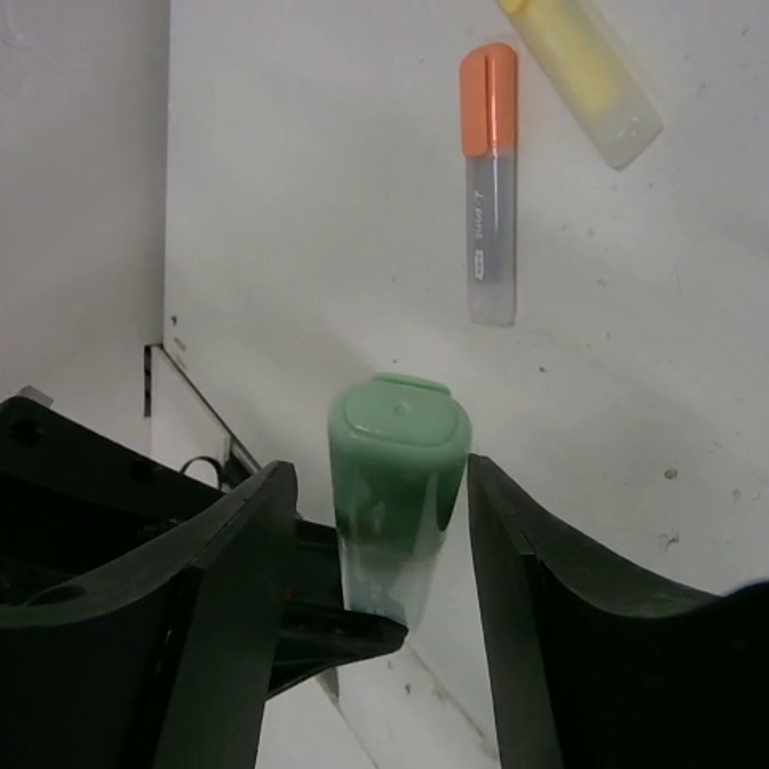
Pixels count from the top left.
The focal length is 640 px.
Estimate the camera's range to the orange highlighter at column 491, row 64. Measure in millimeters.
258 millimeters
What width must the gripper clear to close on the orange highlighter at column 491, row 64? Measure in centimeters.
2 centimeters
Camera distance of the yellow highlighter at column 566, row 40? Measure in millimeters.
231 millimeters
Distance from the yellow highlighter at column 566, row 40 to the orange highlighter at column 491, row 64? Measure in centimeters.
4 centimeters
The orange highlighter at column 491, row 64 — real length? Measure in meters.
0.12 meters
